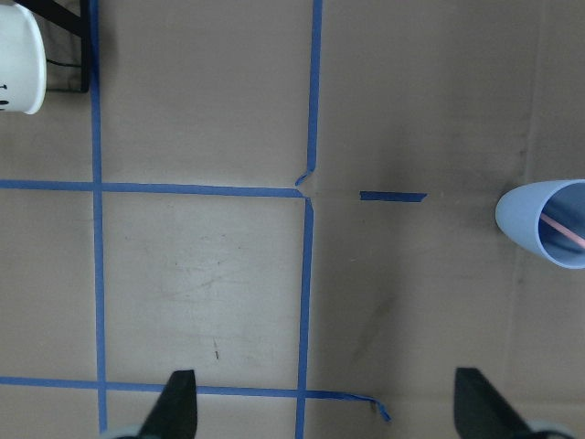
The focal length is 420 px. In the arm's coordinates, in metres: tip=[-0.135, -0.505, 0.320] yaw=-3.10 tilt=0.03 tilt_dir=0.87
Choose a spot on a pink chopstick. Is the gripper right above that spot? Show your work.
Pink chopstick: pixel (559, 228)
Where the gripper would land: (311, 236)
Error right in the picture ≈ 0.254 m
Error up in the picture ≈ 0.014 m
Picture right, in the arm's axes = (cos(yaw), sin(yaw)) = (cos(-3.10), sin(-3.10)) = (-0.999, -0.042)
Picture up, in the arm's axes = (-sin(yaw), cos(yaw)) = (0.042, -0.999)
Move = error right * picture right + error up * picture up = 0.254 * (-0.999, -0.042) + 0.014 * (0.042, -0.999) = (-0.253, -0.025) m
Goal = tip + move = (-0.135, -0.505) + (-0.253, -0.025) = (-0.388, -0.530) m
Distance to move = sqrt((-0.253)^2 + (-0.025)^2) = 0.254 m
Lined up (within 0.02 m)? 0.254 >= 0.02, so no
